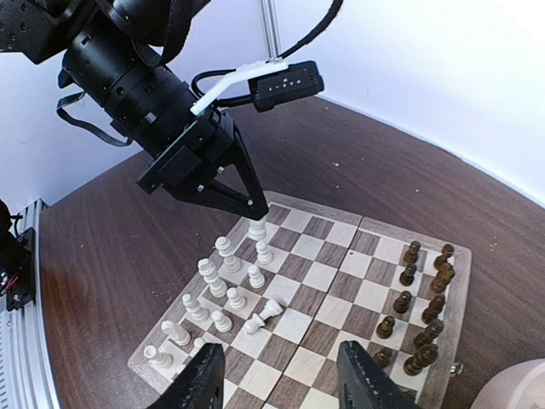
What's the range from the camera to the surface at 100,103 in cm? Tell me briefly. 17.1 cm, roughly.
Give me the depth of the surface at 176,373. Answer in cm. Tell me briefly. About 23.3 cm from the camera.
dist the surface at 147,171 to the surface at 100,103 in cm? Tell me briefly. ~6.6 cm
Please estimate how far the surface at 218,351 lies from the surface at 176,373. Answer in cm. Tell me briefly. Roughly 19.7 cm in a straight line.
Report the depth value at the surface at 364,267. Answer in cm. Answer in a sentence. I'd estimate 29.3 cm.
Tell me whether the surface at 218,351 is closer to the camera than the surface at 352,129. Yep
